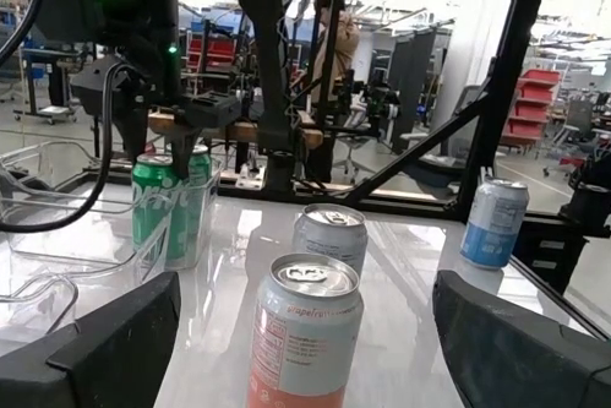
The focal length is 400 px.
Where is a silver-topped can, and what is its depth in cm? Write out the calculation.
Pixel: (331, 230)
Edges: (297, 221), (367, 245)
Apparent size = √((367 − 297)² + (245 − 221)²) = 74 px
Actual size ≈ 6.4 cm
Distance = focal length × actual size / apparent size = 400 × 6.4 / 74 = 34.6 cm
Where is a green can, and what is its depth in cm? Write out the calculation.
Pixel: (156, 181)
Edges: (137, 207), (188, 206)
Apparent size = √((188 − 137)² + (207 − 206)²) = 51 px
Actual size ≈ 5.8 cm
Distance = focal length × actual size / apparent size = 400 × 5.8 / 51 = 45.5 cm
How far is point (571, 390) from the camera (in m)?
0.062
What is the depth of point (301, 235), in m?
0.332
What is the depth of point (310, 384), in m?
0.236
